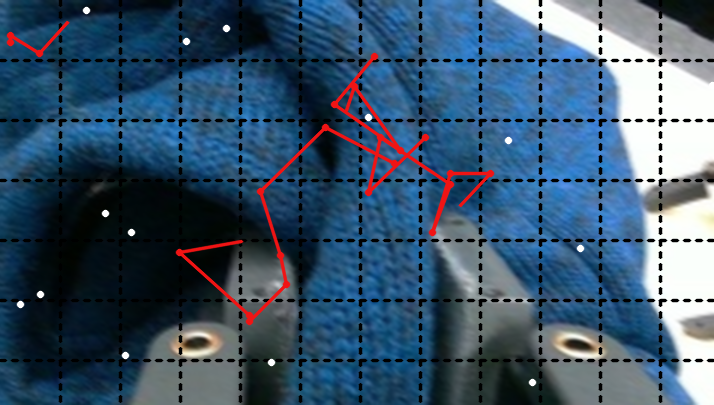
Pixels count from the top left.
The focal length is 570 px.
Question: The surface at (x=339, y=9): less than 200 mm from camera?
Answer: yep

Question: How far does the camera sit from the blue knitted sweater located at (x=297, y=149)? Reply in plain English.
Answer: The camera is 85 mm from the blue knitted sweater located at (x=297, y=149).

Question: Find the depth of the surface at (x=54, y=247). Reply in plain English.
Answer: The camera is 91 mm from the surface at (x=54, y=247).

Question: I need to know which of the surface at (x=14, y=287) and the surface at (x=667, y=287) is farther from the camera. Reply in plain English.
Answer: Farther: the surface at (x=667, y=287)

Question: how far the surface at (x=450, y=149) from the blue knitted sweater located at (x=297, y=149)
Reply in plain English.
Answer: Close to 28 mm.

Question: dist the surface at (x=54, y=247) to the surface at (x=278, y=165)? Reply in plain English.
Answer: Roughly 42 mm.

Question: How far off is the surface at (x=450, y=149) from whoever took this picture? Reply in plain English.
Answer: Roughly 98 mm.

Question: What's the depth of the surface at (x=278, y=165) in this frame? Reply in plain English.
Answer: Around 83 mm.

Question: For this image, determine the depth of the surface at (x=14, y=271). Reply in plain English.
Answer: It's roughly 87 mm from the lens.

